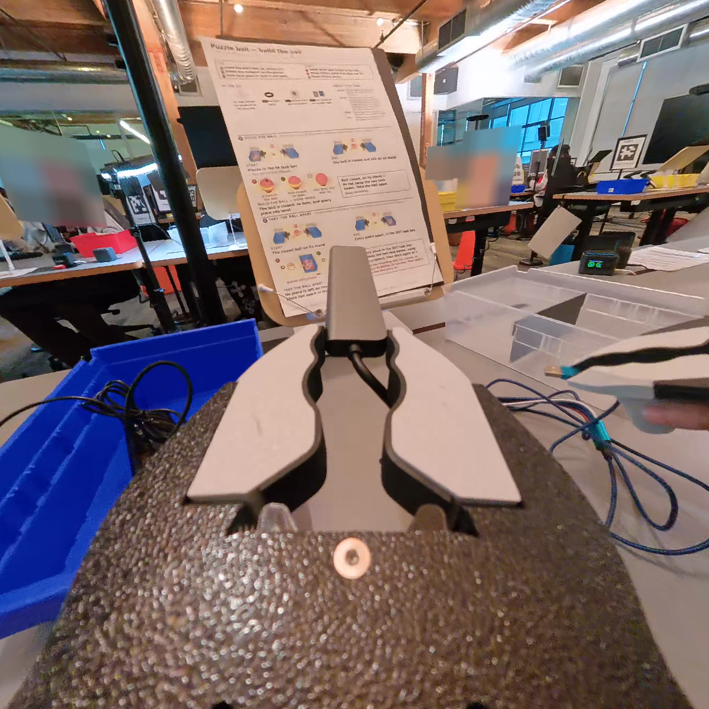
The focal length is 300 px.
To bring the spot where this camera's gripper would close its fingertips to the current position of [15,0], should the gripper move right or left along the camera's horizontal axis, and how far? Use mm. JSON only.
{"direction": "left", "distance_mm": 4229}

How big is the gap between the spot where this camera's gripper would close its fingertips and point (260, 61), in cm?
57.0

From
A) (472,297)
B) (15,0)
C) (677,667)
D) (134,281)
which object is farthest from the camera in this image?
(15,0)

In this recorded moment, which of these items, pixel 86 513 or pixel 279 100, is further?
pixel 279 100

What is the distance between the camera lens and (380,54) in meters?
0.533

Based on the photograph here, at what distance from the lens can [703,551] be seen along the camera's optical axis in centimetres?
23.3

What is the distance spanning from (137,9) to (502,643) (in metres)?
5.676

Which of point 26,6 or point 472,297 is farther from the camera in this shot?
point 26,6

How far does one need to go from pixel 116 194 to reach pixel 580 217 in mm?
3757

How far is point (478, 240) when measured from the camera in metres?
2.414

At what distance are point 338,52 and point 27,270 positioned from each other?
5.650 feet

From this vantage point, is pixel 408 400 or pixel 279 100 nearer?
pixel 408 400

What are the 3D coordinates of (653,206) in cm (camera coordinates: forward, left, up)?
(255.1, -256.3, 126.8)

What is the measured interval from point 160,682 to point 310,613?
0.019 m

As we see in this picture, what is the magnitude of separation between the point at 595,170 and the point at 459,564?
644.0 cm

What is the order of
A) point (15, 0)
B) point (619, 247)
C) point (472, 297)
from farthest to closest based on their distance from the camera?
point (15, 0) > point (619, 247) > point (472, 297)

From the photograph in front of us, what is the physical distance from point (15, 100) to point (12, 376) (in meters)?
5.796

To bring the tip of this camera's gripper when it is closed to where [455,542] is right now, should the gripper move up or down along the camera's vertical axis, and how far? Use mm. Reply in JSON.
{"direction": "down", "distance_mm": 43}

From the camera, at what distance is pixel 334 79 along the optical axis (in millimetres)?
496

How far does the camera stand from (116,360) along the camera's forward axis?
40.6cm

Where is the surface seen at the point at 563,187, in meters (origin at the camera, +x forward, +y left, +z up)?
(3.263, -2.291, 1.837)

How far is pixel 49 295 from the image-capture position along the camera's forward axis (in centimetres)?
146.9

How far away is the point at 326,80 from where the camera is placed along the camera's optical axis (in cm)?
49.2

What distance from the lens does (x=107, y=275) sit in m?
1.534

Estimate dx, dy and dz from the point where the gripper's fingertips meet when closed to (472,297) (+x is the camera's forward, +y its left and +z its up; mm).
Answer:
(330, -188, 81)

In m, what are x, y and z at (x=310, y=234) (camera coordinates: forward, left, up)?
(0.457, 0.068, 0.185)

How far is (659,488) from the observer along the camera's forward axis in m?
0.282
